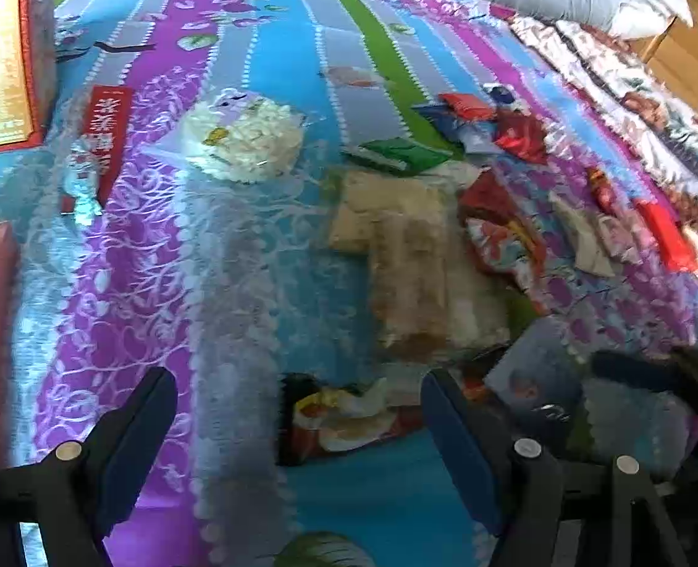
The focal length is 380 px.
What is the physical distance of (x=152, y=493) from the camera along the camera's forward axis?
0.113 meters

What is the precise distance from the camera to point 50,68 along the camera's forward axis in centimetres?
18.5

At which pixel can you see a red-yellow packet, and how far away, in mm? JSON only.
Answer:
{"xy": [340, 420], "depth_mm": 144}

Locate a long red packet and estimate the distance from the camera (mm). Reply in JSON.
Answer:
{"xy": [102, 133], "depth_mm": 194}

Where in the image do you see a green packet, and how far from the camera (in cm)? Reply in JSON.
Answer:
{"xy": [396, 155], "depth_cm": 24.6}

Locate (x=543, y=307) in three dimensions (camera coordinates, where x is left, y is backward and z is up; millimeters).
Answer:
(-128, -226, -16)

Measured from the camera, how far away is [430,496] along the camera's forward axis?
0.145 metres

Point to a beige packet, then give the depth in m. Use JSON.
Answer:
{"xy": [401, 258], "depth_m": 0.177}

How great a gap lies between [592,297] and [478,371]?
141mm

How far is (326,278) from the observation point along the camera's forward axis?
192 millimetres

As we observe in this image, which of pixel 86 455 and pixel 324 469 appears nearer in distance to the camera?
pixel 86 455

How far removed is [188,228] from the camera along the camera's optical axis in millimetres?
182

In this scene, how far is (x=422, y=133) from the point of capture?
29.9 centimetres

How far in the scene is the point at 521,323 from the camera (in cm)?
20.0

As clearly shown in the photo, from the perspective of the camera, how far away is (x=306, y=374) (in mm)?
162

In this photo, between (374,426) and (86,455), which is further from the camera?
(374,426)

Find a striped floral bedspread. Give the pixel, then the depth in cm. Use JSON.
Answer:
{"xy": [242, 263], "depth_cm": 18.1}

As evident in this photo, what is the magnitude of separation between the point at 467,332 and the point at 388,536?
4.06 inches

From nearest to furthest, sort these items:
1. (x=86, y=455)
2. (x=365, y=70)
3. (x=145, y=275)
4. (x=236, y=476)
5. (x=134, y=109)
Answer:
(x=86, y=455) → (x=236, y=476) → (x=145, y=275) → (x=134, y=109) → (x=365, y=70)

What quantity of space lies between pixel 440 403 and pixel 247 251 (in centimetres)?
12.6

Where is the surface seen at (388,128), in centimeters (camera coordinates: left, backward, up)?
(-3.4, -28.9, 12.4)

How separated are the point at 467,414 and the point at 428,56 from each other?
1.495 feet
